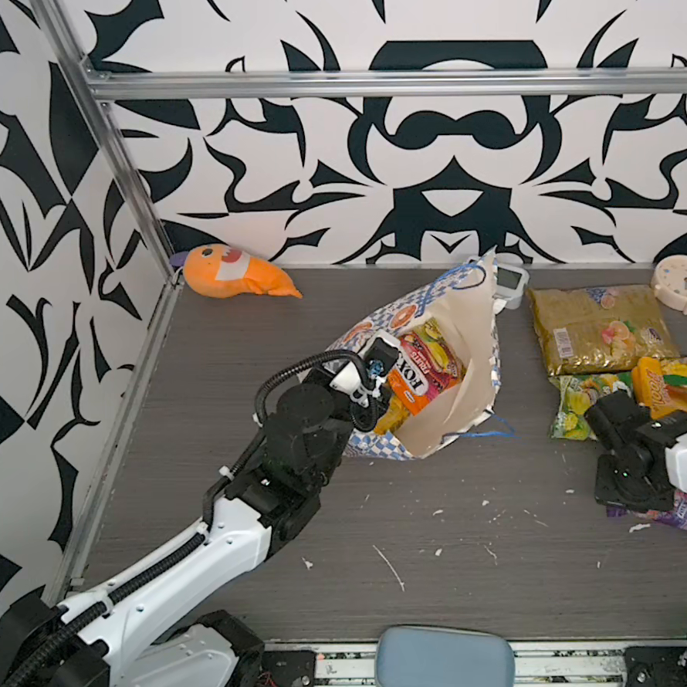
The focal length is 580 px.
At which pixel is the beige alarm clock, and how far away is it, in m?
(685, 283), 1.176 m
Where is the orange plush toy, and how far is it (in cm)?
(209, 272), 111.8 cm
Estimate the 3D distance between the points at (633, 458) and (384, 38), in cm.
71.6
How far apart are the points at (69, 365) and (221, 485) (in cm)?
49.7
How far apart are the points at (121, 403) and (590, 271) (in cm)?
96.0
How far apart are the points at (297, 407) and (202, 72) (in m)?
0.658
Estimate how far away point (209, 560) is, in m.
0.516
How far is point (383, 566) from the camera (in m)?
0.854
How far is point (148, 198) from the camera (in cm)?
114.0
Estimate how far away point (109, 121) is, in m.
1.001
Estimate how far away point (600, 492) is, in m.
0.808
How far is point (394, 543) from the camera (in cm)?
87.6
